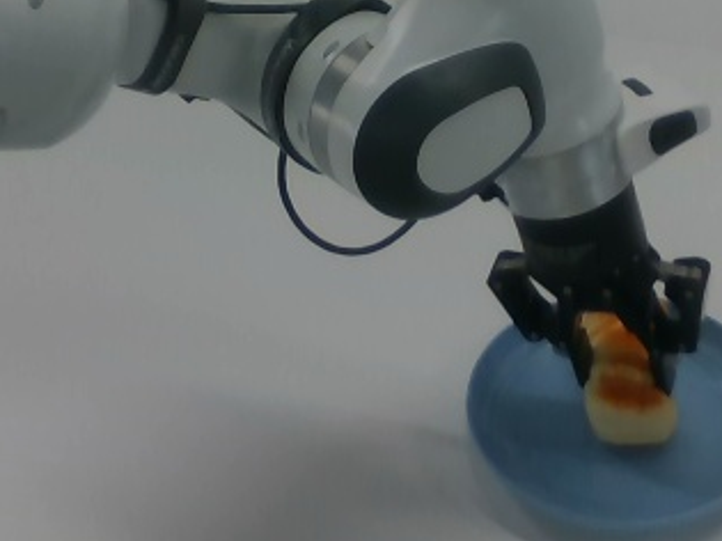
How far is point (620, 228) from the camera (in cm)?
80.8
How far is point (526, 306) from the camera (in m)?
0.896
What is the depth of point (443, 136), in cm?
69.4
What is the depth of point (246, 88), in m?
0.778
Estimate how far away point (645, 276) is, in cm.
83.5
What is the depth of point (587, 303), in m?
0.868
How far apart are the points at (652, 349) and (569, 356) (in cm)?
5.9
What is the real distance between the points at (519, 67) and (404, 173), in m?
0.081
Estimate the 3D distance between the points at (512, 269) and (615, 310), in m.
0.070
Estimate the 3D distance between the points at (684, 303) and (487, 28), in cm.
24.3
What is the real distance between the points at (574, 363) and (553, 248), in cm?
13.2
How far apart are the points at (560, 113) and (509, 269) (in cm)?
17.0
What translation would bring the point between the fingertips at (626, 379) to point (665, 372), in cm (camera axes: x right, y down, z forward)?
1.8, -1.1, -2.9
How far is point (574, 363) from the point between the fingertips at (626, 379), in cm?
3.8
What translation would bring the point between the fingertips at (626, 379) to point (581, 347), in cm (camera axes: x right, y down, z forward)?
-3.1, -2.2, -0.6
